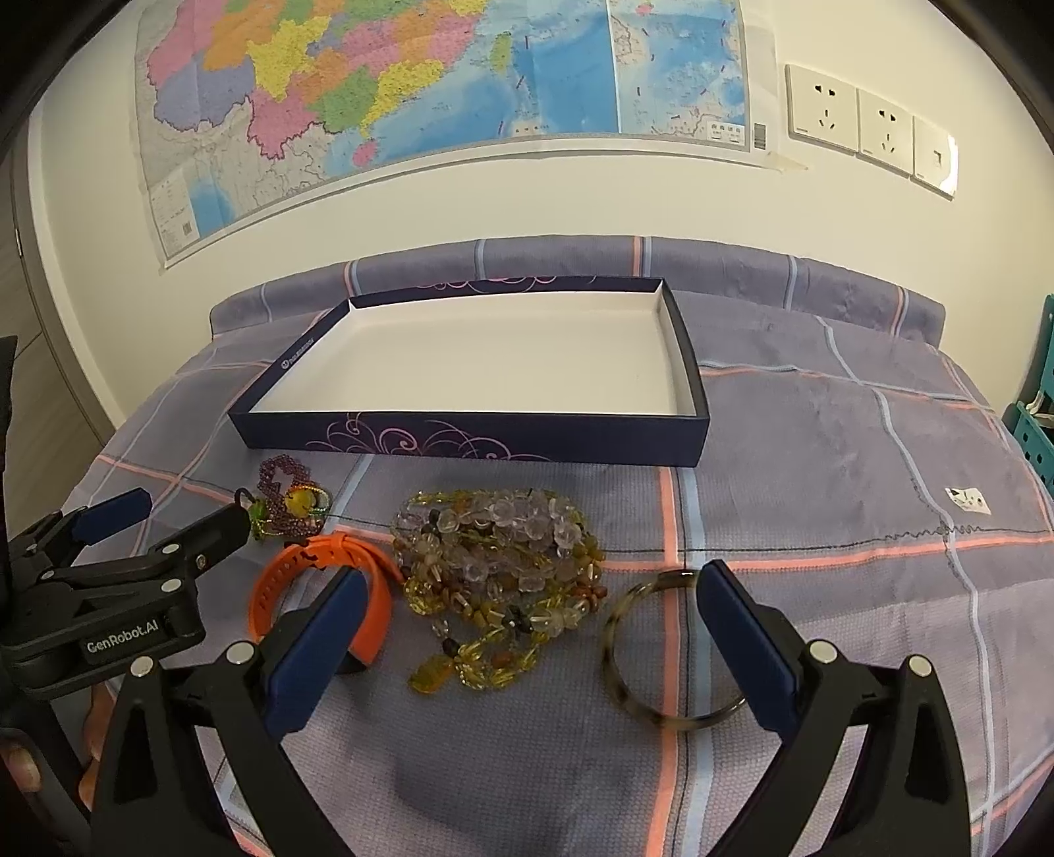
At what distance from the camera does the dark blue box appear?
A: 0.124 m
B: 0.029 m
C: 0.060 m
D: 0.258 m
D: 0.258 m
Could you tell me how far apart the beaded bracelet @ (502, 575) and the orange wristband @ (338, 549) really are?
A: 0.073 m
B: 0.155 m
A: 0.073 m
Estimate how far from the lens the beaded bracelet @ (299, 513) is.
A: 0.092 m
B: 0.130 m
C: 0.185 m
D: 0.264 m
C: 0.185 m
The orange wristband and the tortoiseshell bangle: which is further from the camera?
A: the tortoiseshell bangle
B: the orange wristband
B: the orange wristband
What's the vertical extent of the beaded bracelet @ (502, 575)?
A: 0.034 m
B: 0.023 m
B: 0.023 m
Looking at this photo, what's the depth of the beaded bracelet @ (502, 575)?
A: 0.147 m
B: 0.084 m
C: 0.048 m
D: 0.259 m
A: 0.147 m
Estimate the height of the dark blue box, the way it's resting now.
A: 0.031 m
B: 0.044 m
A: 0.031 m
